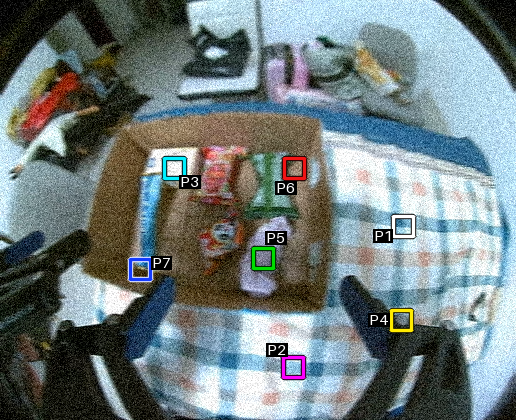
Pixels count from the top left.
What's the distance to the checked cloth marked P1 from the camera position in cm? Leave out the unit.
29.7
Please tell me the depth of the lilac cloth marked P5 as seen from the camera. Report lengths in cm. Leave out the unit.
25.8
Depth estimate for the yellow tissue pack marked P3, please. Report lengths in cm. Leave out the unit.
29.8
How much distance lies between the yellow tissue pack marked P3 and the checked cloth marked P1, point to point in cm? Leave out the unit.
41.9
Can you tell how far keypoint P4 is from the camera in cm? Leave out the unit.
6.1
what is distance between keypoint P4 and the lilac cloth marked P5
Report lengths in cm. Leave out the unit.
20.4
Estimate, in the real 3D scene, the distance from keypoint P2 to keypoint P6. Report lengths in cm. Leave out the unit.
33.7
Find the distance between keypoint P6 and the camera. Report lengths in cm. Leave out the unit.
33.7
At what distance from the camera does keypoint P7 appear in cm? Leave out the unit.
30.1
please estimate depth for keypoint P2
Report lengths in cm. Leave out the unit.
25.3
